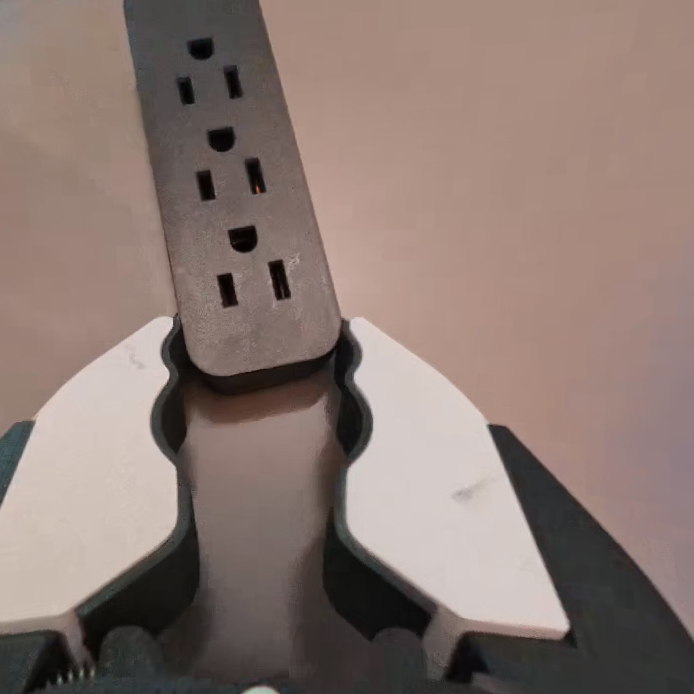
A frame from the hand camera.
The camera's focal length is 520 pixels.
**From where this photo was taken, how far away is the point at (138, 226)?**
14.9 cm

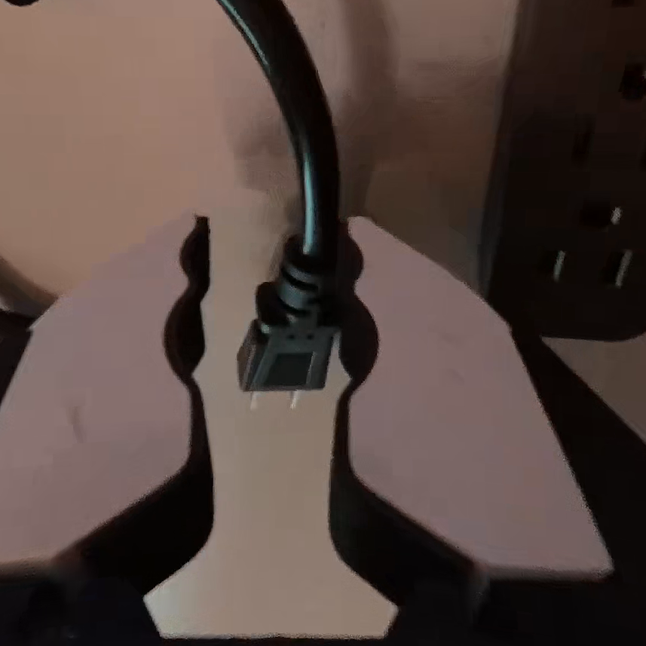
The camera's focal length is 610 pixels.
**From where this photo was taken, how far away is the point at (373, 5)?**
12.5 cm

